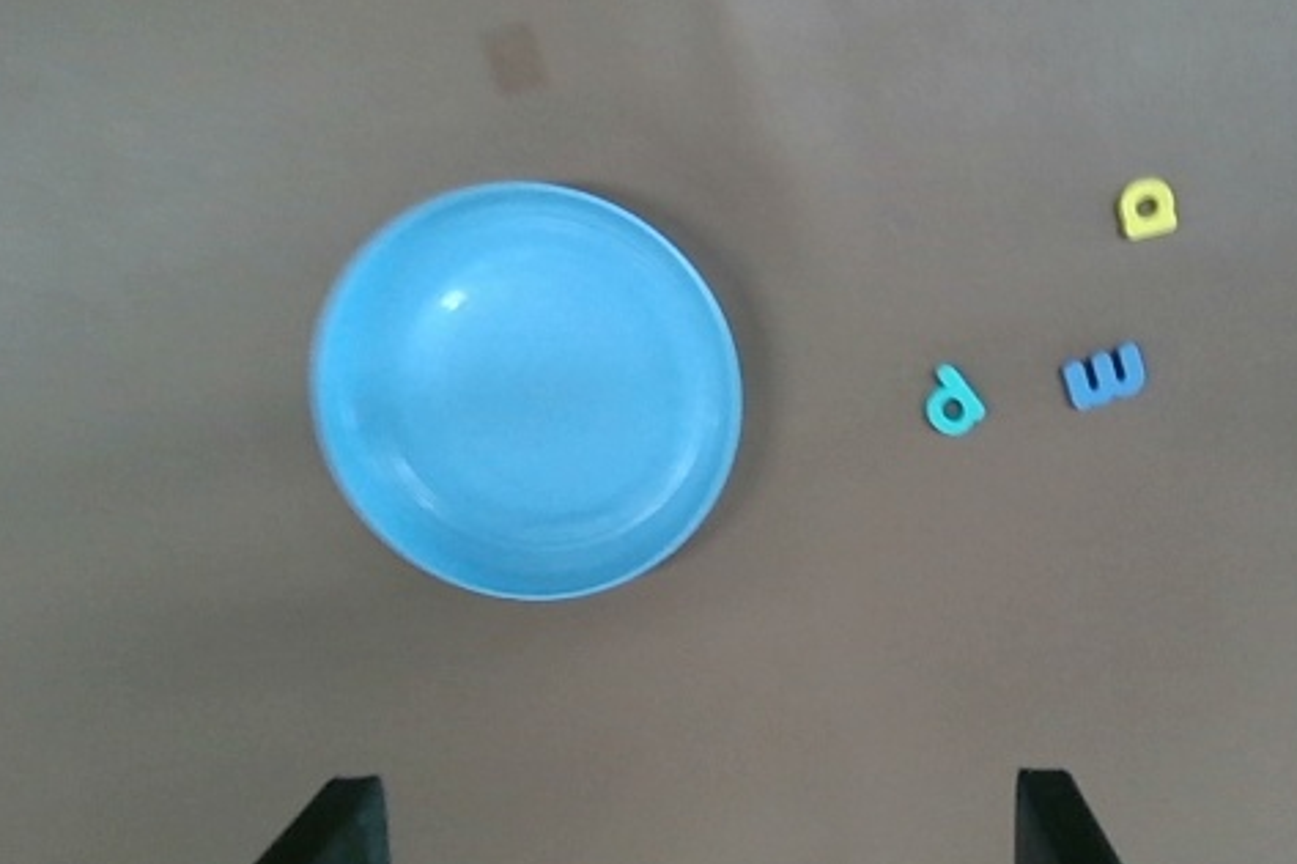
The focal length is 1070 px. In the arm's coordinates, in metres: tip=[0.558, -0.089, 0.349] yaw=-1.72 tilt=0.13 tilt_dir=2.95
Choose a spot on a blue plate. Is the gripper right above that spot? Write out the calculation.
Blue plate: pixel (530, 371)
Where the gripper would land: (756, 359)
Gap right in the picture ≈ -0.108 m
Gap up in the picture ≈ -0.003 m
Picture right, in the arm's axes = (cos(yaw), sin(yaw)) = (cos(-1.72), sin(-1.72)) = (-0.149, -0.989)
Picture up, in the arm's axes = (-sin(yaw), cos(yaw)) = (0.989, -0.149)
Move = gap right × picture right + gap up × picture up = -0.108 × (-0.149, -0.989) + (-0.003) × (0.989, -0.149) = (0.013, 0.107) m
Goal = tip + move = (0.558, -0.089) + (0.013, 0.107) = (0.571, 0.018) m
Distance to move = √(0.013² + 0.107²) = 0.108 m
Lined up (within 0.02 m)? 0.108 ≥ 0.02, so no
